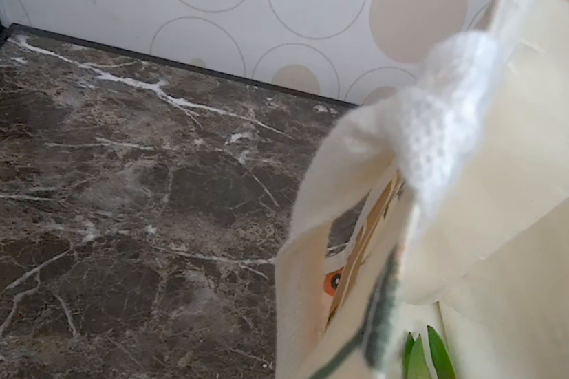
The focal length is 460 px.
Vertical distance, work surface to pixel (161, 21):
2.1 cm.
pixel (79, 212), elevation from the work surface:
0.0 cm.
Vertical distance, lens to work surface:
31.2 cm.
